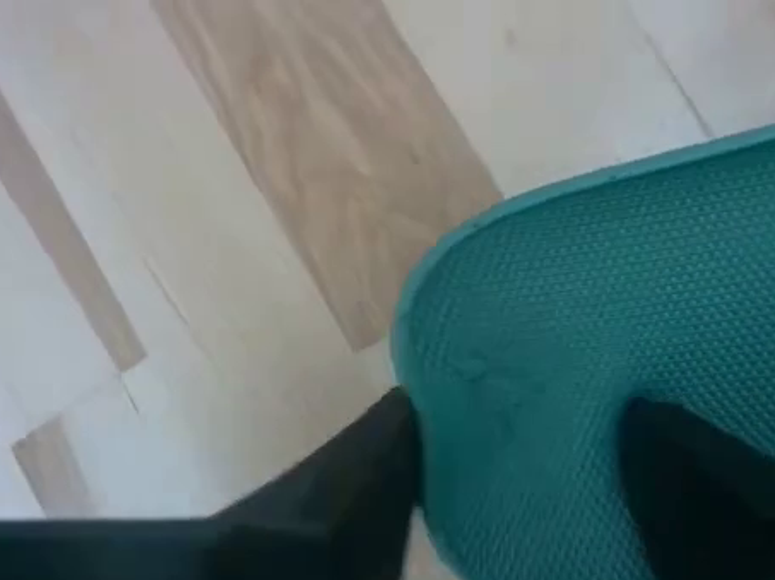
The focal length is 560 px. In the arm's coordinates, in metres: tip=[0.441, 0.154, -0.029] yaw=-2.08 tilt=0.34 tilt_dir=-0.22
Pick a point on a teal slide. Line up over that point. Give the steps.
Teal slide: at (758, 276)
Going straight down, the gripper lands at: (518, 406)
Error right in the picture ≈ 0.041 m
Error up in the picture ≈ 0.025 m
Picture right, in the arm's axes = (cos(yaw), sin(yaw)) = (cos(-2.08), sin(-2.08)) = (-0.487, -0.873)
Picture up, in the arm's axes = (-sin(yaw), cos(yaw)) = (0.873, -0.487)
Move = error right · picture right + error up · picture up = 0.041 · (-0.487, -0.873) + 0.025 · (0.873, -0.487) = (0.002, -0.048) m
New position = tip + move = (0.441, 0.154) + (0.002, -0.048) = (0.443, 0.106) m
Distance to move = √(0.002² + (-0.048)²) = 0.048 m
Lined up before the move (within 0.02 m)? 0.048 ≥ 0.02, so no
